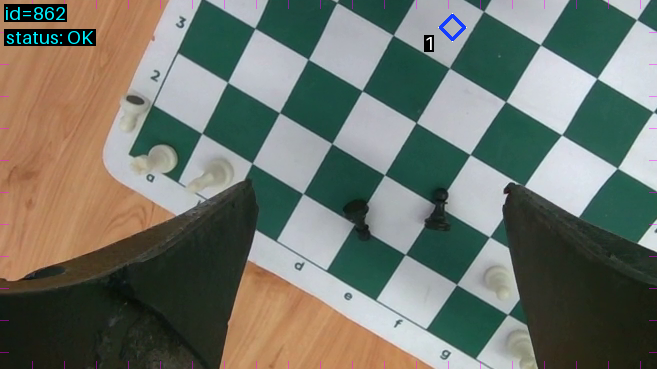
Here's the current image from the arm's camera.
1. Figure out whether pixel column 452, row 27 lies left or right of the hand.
Right
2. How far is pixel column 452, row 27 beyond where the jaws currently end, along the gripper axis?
12.4 cm
